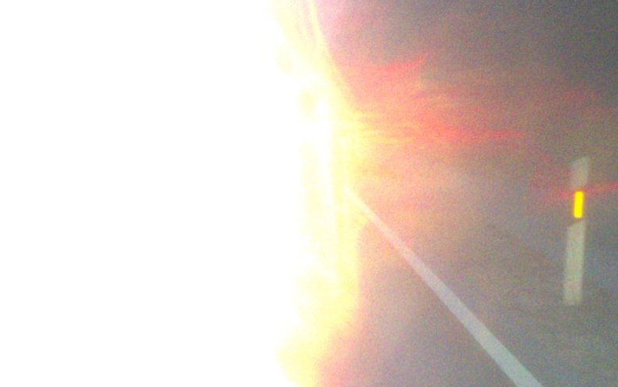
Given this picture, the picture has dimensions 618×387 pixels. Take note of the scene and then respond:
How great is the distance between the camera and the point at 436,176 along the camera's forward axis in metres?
23.0

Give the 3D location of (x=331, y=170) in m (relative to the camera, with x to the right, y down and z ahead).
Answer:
(0.19, -0.19, 23.00)

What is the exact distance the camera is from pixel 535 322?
62.8 feet

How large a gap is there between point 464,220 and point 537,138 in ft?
2.67

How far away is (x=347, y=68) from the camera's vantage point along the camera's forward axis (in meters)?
23.1

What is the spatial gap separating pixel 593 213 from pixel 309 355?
14.9 feet

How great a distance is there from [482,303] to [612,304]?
930mm

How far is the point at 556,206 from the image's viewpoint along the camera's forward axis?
19179mm

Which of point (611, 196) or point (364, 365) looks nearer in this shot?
point (611, 196)

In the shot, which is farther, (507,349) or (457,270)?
(457,270)

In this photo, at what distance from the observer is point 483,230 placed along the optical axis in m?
19.4

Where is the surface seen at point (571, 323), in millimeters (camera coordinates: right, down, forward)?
(1858, 909, 19072)

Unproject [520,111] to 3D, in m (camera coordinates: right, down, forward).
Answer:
(1.51, -0.58, 19.29)

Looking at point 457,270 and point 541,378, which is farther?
point 457,270

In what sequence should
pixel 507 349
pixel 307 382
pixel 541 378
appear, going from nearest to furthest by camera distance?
1. pixel 541 378
2. pixel 507 349
3. pixel 307 382

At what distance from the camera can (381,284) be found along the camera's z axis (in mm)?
23018

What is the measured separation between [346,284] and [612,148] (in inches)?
173

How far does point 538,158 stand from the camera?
19.3 metres

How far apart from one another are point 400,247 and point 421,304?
51 cm

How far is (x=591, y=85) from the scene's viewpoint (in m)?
19.4

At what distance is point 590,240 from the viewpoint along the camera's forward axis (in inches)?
758

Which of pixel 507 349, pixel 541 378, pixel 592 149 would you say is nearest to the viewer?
pixel 541 378

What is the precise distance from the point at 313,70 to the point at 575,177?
14.4 ft
